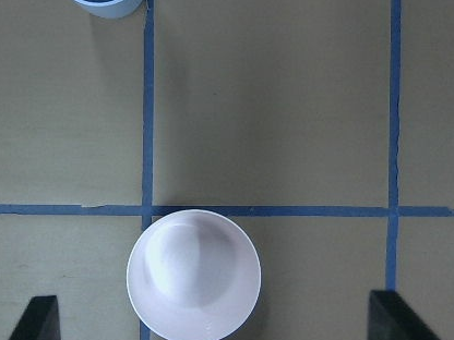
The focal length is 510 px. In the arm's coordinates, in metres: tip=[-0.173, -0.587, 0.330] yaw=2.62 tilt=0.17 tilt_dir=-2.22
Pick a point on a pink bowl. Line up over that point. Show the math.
Pink bowl: pixel (193, 276)
Going straight down, the gripper lands at: (180, 200)
Gap right in the image ≈ 0.011 m
Gap up in the image ≈ -0.073 m
Image right, in the arm's axes = (cos(yaw), sin(yaw)) = (cos(2.62), sin(2.62)) = (-0.867, 0.498)
Image up, in the arm's axes = (-sin(yaw), cos(yaw)) = (-0.498, -0.867)
Move = gap right × image right + gap up × image up = 0.011 × (-0.867, 0.498) + (-0.073) × (-0.498, -0.867) = (0.027, 0.069) m
Goal = tip + move = (-0.173, -0.587) + (0.027, 0.069) = (-0.146, -0.518) m
Distance to move = √(0.027² + 0.069²) = 0.074 m
Lined up already (within 0.02 m)? 0.074 ≥ 0.02, so no
